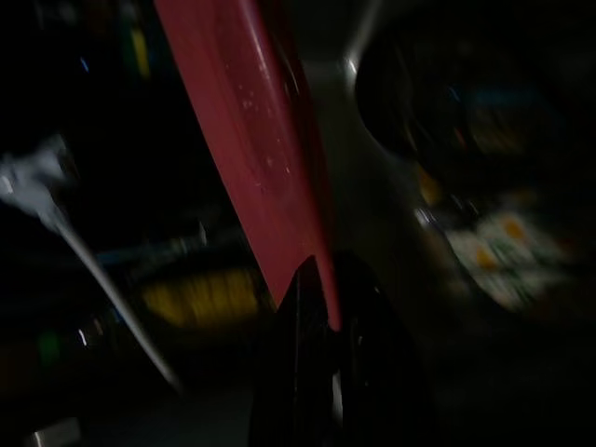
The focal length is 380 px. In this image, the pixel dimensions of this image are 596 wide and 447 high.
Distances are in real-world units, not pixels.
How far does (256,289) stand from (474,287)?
0.823 ft

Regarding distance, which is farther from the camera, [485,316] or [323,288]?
[485,316]

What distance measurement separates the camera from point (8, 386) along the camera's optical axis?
0.372 metres

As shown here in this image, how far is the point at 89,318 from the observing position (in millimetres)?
403

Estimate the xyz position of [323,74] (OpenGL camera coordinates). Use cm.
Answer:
(3.3, 21.9, -56.5)

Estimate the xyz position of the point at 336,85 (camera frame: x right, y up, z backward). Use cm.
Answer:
(5.3, 20.1, -56.3)

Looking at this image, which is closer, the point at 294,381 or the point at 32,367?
the point at 294,381

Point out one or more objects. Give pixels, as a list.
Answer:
- plate (252, 140)

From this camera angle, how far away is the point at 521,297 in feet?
1.023

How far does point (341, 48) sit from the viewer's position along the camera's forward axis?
55.3 centimetres

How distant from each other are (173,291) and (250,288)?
9.1 centimetres

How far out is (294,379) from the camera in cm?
6.9

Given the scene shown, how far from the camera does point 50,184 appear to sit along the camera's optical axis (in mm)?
329

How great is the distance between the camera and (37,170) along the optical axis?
0.322 metres

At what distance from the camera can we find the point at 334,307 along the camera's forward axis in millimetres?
79

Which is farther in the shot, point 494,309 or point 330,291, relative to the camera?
point 494,309

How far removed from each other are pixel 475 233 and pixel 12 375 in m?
0.478

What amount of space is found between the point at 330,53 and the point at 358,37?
1.87 inches
